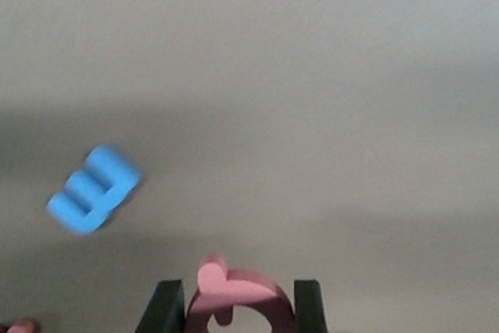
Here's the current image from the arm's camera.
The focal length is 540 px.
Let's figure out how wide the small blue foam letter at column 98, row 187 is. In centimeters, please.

Approximately 2.4 cm.

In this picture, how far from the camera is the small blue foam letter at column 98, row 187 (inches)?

It's about 9.2 in away.

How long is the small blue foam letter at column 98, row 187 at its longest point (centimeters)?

Best guess, 3.9 cm.

